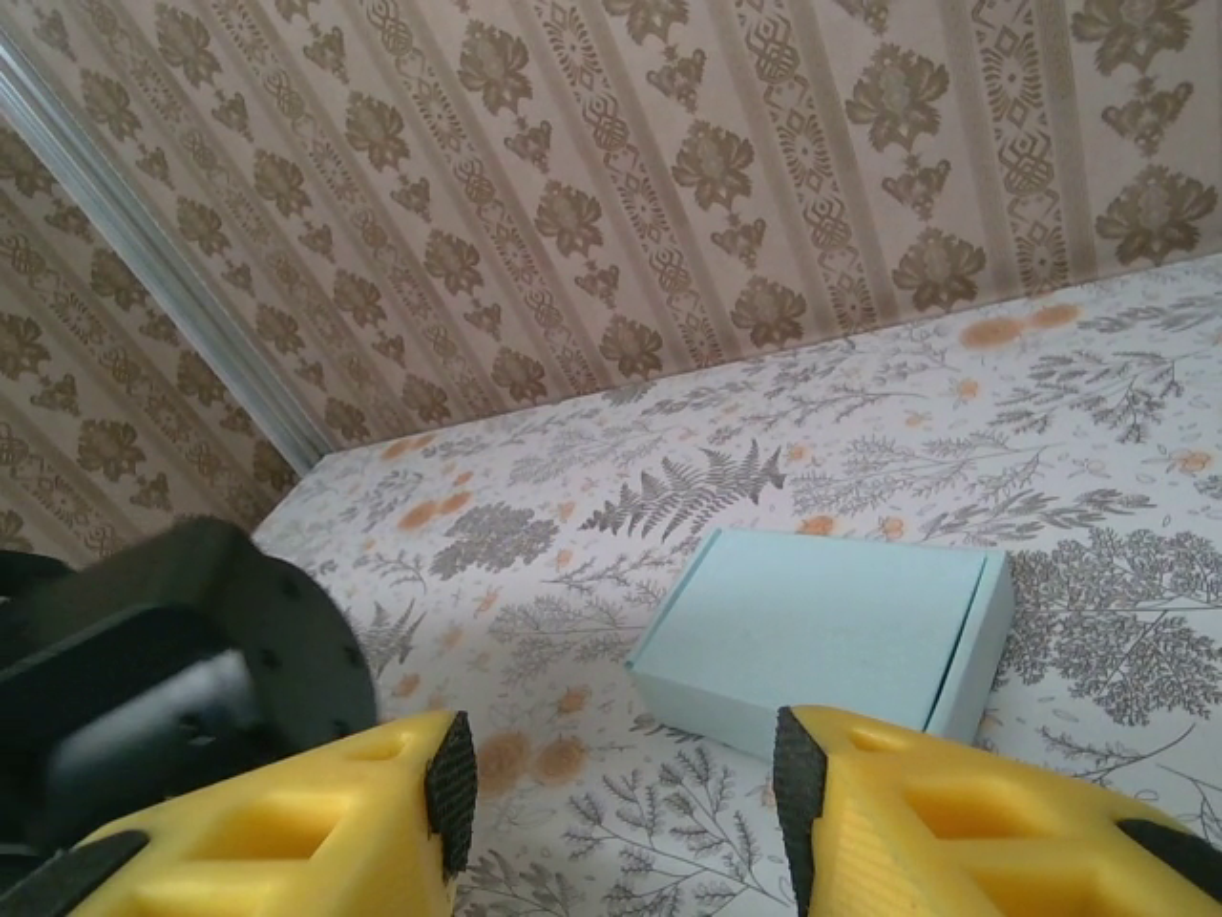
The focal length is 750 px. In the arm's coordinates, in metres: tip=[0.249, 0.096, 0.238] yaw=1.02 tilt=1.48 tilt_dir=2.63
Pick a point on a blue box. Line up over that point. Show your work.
Blue box: pixel (821, 640)
Where the gripper would land: below the picture
Gap right in the picture ≈ 0.013 m
Gap up in the picture ≈ 0.177 m
Picture right, in the arm's axes = (cos(yaw), sin(yaw)) = (cos(1.02), sin(1.02)) = (0.523, 0.852)
Picture up, in the arm's axes = (-sin(yaw), cos(yaw)) = (-0.852, 0.523)
Move = gap right × picture right + gap up × picture up = 0.013 × (0.523, 0.852) + 0.177 × (-0.852, 0.523) = (-0.144, 0.104) m
Target = tip + move = (0.249, 0.096) + (-0.144, 0.104) = (0.105, 0.200) m
Length of the move = √((-0.144)² + 0.104²) = 0.178 m
Already lined up (within 0.02 m)? 0.178 ≥ 0.02, so no
